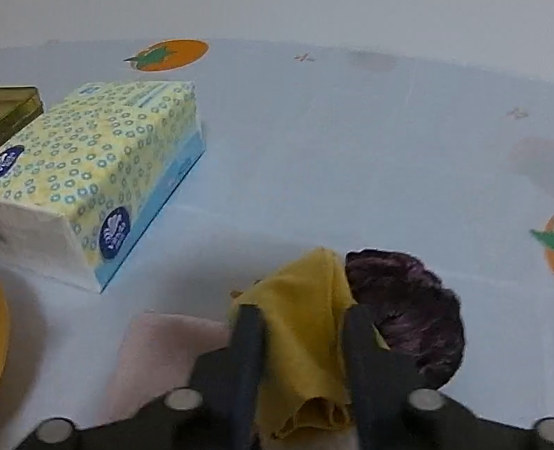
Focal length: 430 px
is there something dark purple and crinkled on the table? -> yes, there is
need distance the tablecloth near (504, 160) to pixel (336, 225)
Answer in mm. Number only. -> 131
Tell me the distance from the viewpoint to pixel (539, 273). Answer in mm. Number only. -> 177
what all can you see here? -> A patterned box, a yellow cloth, a pale pink cloth, a dark purple crinkled item, a pale table covering with orange fruit prints, the black gripper fingers, and parts of other items at the left edge.
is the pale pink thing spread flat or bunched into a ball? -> It looks spread flat on the table.
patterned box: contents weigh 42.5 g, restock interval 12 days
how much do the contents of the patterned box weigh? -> 42.5 g
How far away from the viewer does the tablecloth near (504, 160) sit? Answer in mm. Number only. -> 250
